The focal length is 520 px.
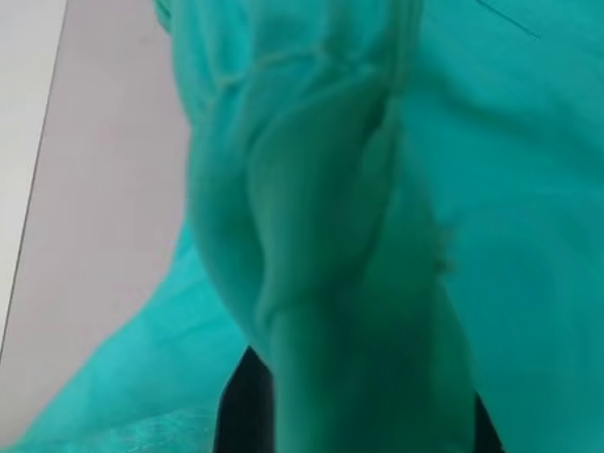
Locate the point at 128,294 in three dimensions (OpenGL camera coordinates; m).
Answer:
(-0.082, -0.032, -0.239)

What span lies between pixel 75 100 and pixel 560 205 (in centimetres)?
27.9

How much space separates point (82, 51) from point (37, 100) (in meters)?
0.044

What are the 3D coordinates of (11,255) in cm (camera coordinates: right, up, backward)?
(-16.1, -1.6, -27.8)

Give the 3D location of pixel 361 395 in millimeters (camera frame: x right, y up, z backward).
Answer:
(7, -21, -64)

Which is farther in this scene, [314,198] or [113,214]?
[113,214]

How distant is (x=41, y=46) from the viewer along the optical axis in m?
0.364

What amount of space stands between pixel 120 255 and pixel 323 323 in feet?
0.666

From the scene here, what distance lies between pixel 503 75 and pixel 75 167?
22.7 cm

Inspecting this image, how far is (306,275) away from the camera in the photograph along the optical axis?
0.243 feet

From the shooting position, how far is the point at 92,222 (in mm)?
267

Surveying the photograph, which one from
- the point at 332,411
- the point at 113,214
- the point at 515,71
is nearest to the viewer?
the point at 332,411

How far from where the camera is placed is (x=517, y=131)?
171mm

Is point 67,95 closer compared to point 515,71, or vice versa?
point 515,71

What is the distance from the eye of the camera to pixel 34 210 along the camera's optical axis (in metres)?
0.287

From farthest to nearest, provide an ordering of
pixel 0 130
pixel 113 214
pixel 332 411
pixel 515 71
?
1. pixel 0 130
2. pixel 113 214
3. pixel 515 71
4. pixel 332 411

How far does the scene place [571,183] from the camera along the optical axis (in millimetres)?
165

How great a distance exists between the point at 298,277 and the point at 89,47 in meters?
0.326

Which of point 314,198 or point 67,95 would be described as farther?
point 67,95

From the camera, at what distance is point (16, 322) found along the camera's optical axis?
0.834 ft

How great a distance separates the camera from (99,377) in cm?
17.9

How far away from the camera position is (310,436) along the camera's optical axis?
0.063 metres

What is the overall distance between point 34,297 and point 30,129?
0.403 feet
